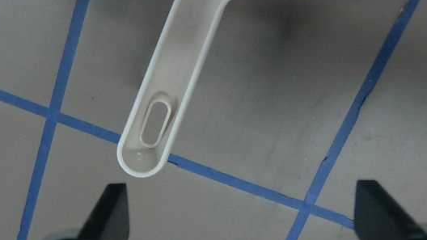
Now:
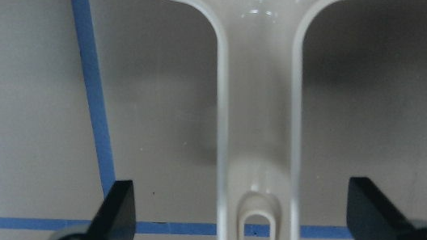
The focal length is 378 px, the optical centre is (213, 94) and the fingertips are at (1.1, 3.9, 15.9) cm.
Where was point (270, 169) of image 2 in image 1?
[179, 81]
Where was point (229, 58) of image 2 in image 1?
[178, 7]
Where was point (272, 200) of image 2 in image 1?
[173, 100]
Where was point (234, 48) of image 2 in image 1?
[184, 2]
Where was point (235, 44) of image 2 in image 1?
[186, 0]
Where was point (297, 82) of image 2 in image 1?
[211, 32]
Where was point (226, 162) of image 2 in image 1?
[156, 62]
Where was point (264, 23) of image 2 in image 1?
out of view
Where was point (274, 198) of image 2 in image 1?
[175, 99]
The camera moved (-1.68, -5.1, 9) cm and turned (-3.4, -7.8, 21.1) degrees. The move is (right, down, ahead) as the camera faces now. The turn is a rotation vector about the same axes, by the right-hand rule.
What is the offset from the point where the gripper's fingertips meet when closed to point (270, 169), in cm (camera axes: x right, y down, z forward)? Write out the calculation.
In image 1: (179, 81)
Lens distortion: small
Without the rotation = (179, 81) rotated by (3.4, 7.8, -21.1) degrees = (223, 63)
Parallax in y = 63 − 169 = -106 px
Pixels from centre = 63 − 94 = -31 px
Depth = (focal length × move down − pixels from centre × move ahead) ÷ parallax = (378 × (-5.1) − (-31) × 9) ÷ (-106) = (-1927.8 − (-279)) ÷ (-106) = -1648.8 ÷ (-106) = 15.6 cm
Right of the camera = (x − centre x) × depth ÷ focal length = (270 − 213) × 15.6 ÷ 378 = 2.4 cm
Down from the camera = (y − centre y) × depth ÷ focal length = (169 − 94) × 15.6 ÷ 378 = 3.1 cm
From the fingertips = (right, down, depth) − fingertips = (2.4, 3.1, 15.6) − (1.1, 3.9, 15.9) = (1.3, -0.8, -0.3) cm
Would the fingertips close on that exact spot? yes
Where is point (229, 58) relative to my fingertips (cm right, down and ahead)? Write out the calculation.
In image 1: (178, 7)
Lens distortion: small
Without the rotation = (178, 7) rotated by (3.4, 7.8, -21.1) degrees = (195, -6)
Parallax in y = -6 − 58 = -64 px
Pixels from centre = -6 − 94 = -100 px
Depth = (focal length × move down − pixels from centre × move ahead) ÷ parallax = (378 × (-5.1) − (-100) × 9) ÷ (-64) = (-1927.8 − (-900)) ÷ (-64) = -1027.8 ÷ (-64) = 16.1 cm
Right of the camera = (x − centre x) × depth ÷ focal length = (229 − 213) × 16.1 ÷ 378 = 0.7 cm
Down from the camera = (y − centre y) × depth ÷ focal length = (58 − 94) × 16.1 ÷ 378 = -1.5 cm
From the fingertips = (right, down, depth) − fingertips = (0.7, -1.5, 16.1) − (1.1, 3.9, 15.9) = (-0.4, -5.4, 0.2) cm
Would the fingertips close on that exact spot? no
